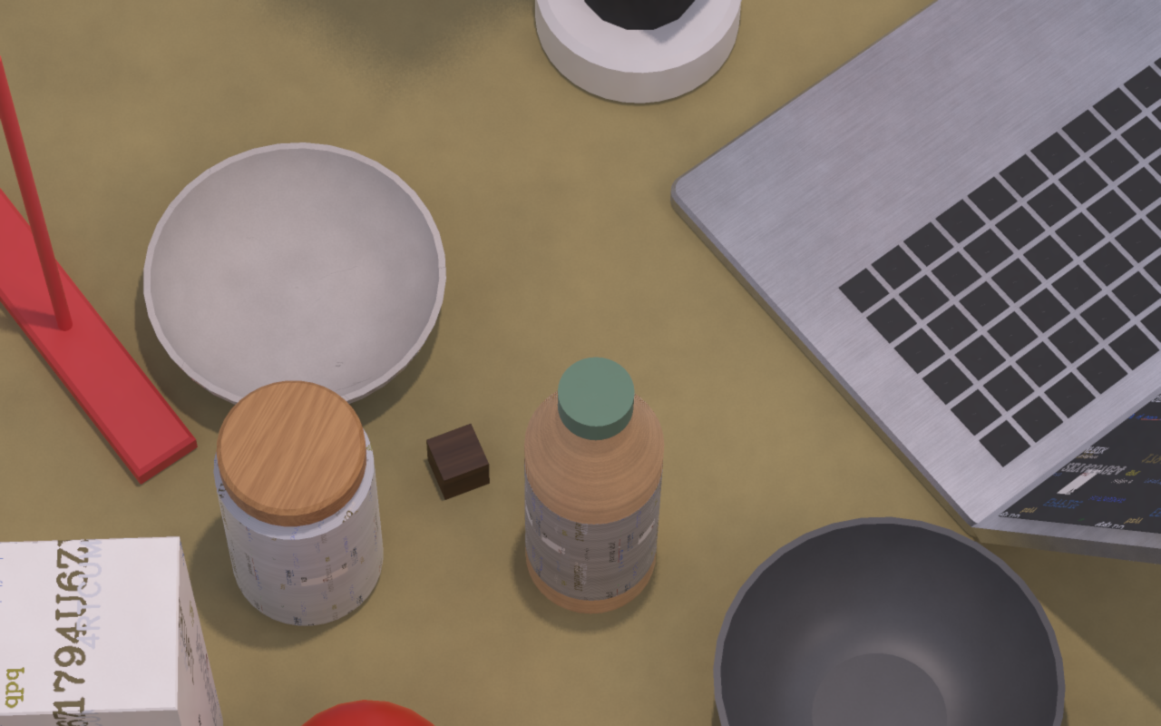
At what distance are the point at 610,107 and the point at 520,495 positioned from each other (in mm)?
199

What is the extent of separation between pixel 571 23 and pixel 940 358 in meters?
0.228

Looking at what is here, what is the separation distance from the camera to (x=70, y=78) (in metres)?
1.601

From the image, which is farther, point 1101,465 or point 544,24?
point 544,24

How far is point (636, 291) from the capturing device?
1.555 meters

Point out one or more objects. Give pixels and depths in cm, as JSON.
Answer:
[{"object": "bowl", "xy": [295, 272], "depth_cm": 155.3}, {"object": "bottle", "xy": [592, 489], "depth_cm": 137.9}]

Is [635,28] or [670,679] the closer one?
[670,679]

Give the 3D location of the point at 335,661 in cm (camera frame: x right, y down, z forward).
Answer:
(-10.5, 12.7, 147.6)

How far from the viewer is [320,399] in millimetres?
1398

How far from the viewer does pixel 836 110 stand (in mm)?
1584

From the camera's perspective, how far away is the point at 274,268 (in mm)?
1554

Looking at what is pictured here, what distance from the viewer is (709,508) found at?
4.950 feet

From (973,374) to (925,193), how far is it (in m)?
0.093

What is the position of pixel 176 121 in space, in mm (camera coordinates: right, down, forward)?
(-186, -111, 1591)

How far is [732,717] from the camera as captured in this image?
1431 mm

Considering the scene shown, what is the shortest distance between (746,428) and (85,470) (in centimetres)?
29.0

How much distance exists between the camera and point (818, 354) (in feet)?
5.019
